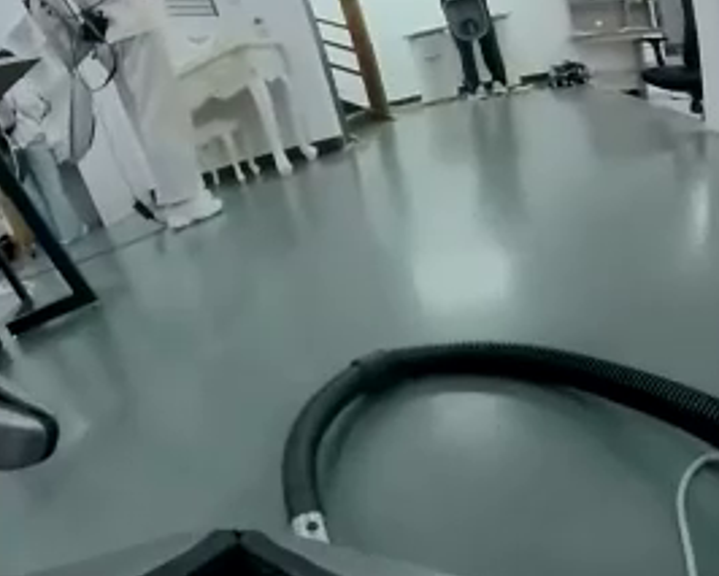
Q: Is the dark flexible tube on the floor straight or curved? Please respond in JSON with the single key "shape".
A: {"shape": "curved"}
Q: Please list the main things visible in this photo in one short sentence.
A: The photo shows a black corrugated hose, a glossy floor, a white table with curved legs, a dark chair and a person's legs in the background.
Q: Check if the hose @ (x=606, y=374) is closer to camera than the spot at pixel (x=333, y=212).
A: Yes
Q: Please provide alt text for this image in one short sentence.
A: A tilted view across a shiny grey-green floor in a bright room, with a black ribbed hose in the foreground and furniture behind.
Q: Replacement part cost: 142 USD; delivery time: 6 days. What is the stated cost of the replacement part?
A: 142 USD
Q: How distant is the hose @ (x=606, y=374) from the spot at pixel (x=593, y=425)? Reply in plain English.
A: Estimated: 0.055 m.
